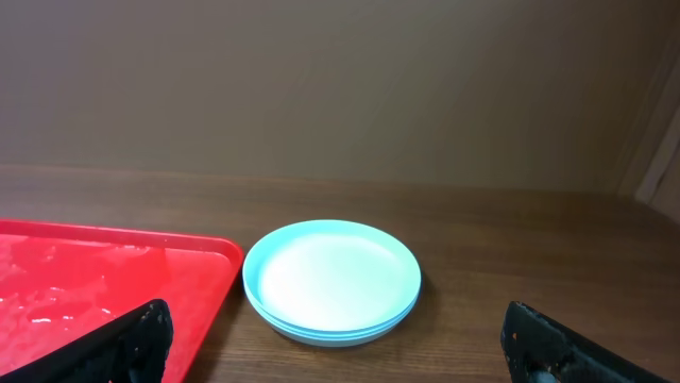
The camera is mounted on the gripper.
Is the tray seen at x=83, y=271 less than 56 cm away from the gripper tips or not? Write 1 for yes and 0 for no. 1
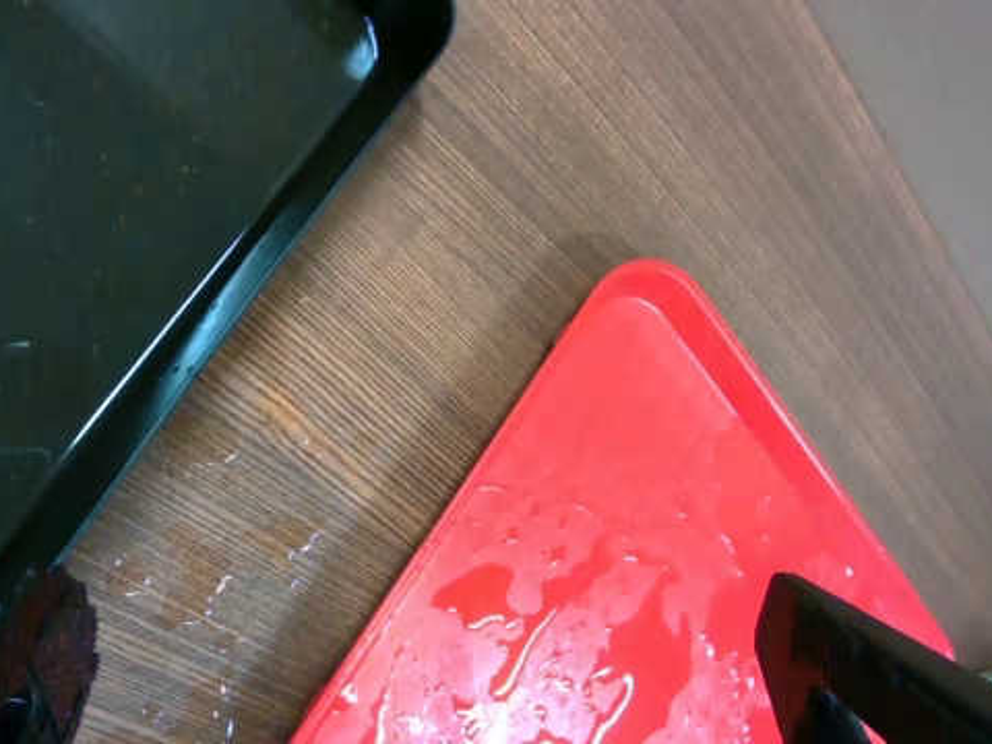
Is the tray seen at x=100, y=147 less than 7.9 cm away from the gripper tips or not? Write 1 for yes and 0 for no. 0
